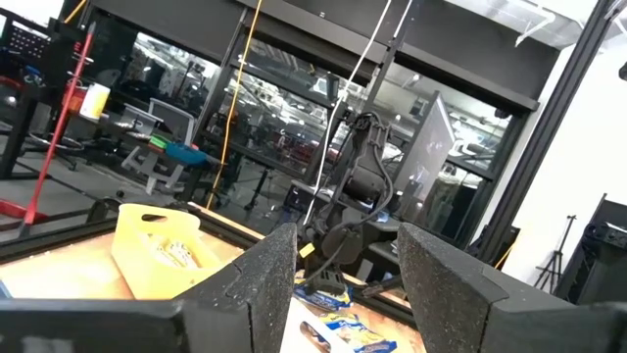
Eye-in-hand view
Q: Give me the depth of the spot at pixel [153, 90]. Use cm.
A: 328.5 centimeters
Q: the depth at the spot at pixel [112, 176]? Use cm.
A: 310.6 centimeters
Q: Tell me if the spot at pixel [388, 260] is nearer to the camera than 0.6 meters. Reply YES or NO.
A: NO
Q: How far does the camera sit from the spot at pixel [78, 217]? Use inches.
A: 82.1 inches
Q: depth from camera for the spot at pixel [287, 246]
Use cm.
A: 8.6 centimeters
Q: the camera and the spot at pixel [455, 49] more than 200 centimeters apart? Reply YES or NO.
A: YES
